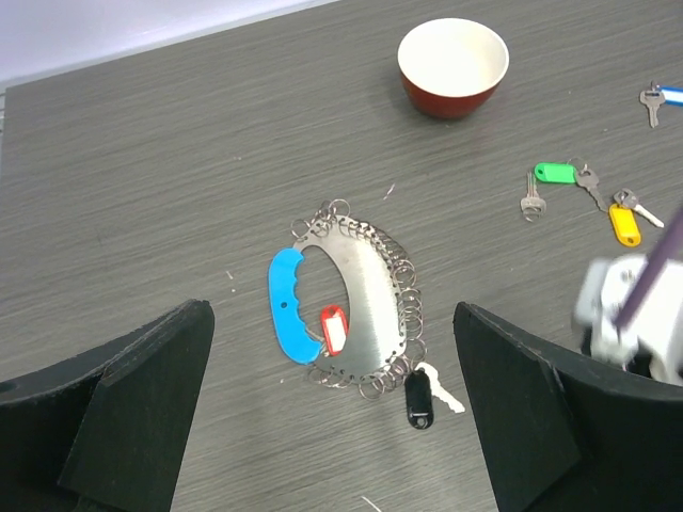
Q: For a loop over y counting up from 0 in top-left-origin pixel coordinates, which is reached first, the black-tagged key at pixel x=418, y=389 or the green-tagged key at pixel x=549, y=173?
A: the green-tagged key
Q: Is it untrue that the yellow-tagged key at pixel x=626, y=232 is not right of the black-tagged key at pixel x=418, y=389?
A: yes
Q: Shove the yellow-tagged key at pixel x=626, y=232 toward the black-tagged key at pixel x=418, y=389: does it go left or right in this picture?
A: left
Q: If a level laser beam moves downward across the image from its top, which of the yellow-tagged key at pixel x=626, y=232 or the black-tagged key at pixel x=418, y=389 does it cross first?
A: the yellow-tagged key
